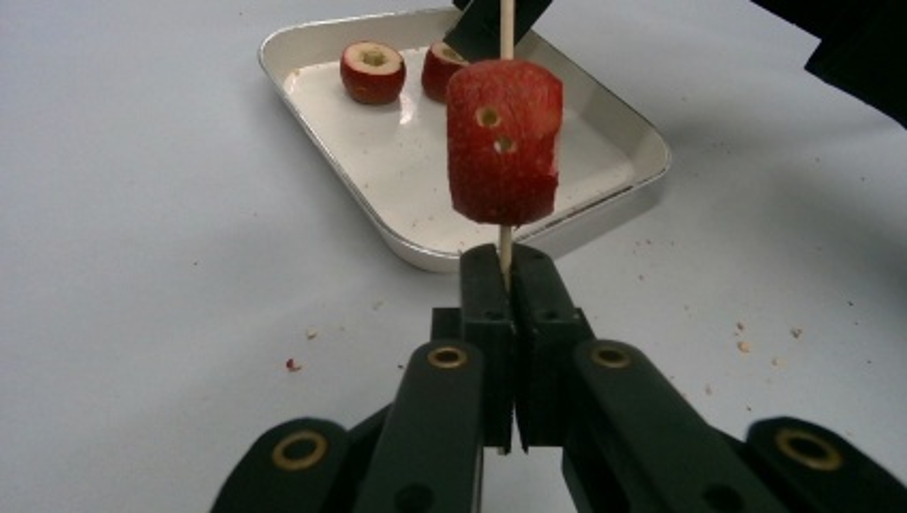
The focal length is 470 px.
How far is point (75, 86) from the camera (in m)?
0.188
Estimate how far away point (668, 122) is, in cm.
26.6
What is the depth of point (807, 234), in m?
0.227
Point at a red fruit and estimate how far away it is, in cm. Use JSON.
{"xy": [505, 92], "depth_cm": 7.2}
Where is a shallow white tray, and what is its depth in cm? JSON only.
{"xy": [381, 144], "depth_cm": 19.9}
